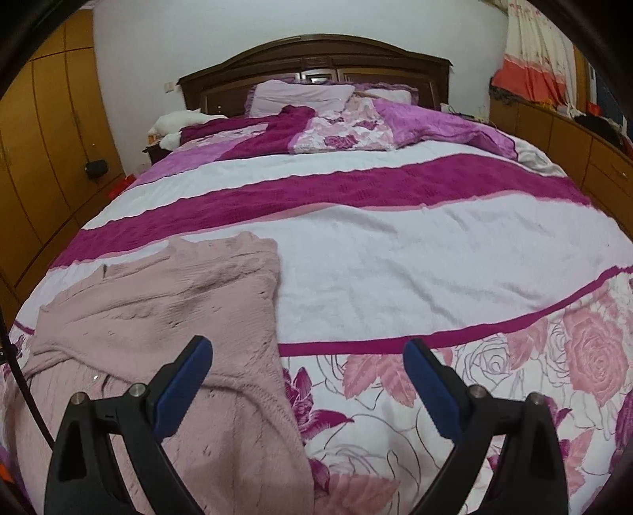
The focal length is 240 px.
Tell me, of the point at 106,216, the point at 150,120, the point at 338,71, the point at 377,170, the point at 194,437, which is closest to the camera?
the point at 194,437

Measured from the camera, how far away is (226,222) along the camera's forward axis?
370 millimetres

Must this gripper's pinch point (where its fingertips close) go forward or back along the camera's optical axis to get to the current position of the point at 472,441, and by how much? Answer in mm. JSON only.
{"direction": "back", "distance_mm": 86}

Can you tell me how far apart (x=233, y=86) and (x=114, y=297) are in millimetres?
1731

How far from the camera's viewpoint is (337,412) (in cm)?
15.4

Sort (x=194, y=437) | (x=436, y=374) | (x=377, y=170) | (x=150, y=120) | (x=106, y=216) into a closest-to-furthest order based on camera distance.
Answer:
(x=436, y=374) → (x=194, y=437) → (x=377, y=170) → (x=106, y=216) → (x=150, y=120)

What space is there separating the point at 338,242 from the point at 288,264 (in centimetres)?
6.7

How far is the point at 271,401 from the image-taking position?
160 mm

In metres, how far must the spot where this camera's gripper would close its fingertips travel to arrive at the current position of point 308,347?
0.074

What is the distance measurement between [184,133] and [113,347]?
160.2 cm

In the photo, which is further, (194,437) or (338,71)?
(338,71)

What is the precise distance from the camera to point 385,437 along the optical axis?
0.437ft

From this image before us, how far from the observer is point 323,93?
1.245 metres

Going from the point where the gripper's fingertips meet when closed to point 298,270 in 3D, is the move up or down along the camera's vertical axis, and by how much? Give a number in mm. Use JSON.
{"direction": "up", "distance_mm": 37}

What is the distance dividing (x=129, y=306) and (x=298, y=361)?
9.15 inches

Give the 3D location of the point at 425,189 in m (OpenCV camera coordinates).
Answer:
(0.199, -0.133, 0.352)

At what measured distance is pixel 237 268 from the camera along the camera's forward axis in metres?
0.236

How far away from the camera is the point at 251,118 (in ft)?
4.233

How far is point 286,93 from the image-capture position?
1.281 metres

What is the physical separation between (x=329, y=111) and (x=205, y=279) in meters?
1.079

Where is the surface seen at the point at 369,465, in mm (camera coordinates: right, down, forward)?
(43, 130, 120)

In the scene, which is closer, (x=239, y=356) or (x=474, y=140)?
(x=239, y=356)

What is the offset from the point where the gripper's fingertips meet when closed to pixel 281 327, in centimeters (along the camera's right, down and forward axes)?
(-2.2, 1.4, 8.5)

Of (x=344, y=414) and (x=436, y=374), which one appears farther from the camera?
(x=344, y=414)

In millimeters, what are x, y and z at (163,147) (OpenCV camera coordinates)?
(-994, -865, 1342)

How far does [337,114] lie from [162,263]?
970 mm

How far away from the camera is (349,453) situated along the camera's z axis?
12.9 centimetres
